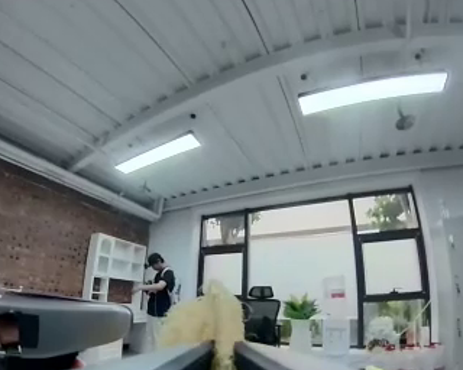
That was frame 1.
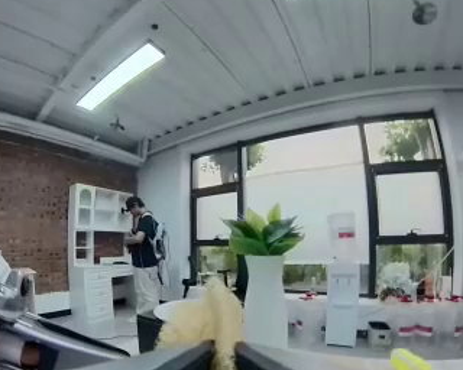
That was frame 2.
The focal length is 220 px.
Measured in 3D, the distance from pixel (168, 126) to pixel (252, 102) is 1.39 m.
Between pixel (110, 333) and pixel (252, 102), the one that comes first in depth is pixel (110, 333).
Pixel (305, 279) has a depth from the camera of 2.48 m.
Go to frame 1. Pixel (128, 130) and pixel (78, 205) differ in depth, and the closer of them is pixel (128, 130).
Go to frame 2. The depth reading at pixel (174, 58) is 2.20 m.
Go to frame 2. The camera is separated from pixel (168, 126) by 3.50 m.
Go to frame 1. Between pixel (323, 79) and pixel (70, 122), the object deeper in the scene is pixel (70, 122).
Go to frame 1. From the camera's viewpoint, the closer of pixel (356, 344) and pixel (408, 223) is pixel (356, 344).
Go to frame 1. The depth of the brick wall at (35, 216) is 2.40 m.
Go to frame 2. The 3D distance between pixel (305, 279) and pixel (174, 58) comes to 2.96 m.
